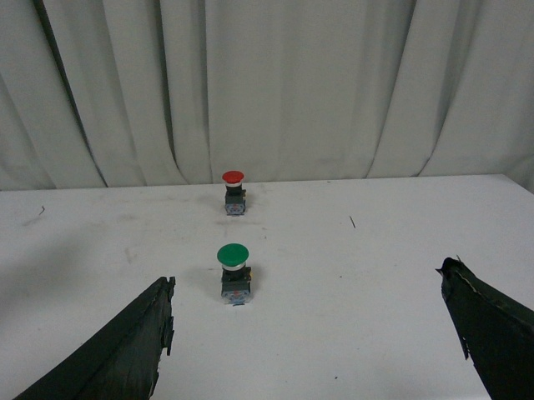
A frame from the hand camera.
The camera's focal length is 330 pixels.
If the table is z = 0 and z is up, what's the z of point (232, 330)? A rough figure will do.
0.00 meters

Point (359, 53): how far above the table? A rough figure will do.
0.26 meters

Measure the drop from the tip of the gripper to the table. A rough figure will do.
0.27 meters

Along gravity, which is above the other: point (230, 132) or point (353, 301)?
point (230, 132)

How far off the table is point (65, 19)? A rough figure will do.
0.32 meters

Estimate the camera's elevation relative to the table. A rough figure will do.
0.34 meters

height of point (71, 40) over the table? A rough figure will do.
0.29 meters

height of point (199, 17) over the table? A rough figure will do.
0.32 meters

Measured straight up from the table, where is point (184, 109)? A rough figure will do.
0.17 meters

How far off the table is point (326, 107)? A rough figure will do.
0.17 meters

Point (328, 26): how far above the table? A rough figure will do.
0.30 meters

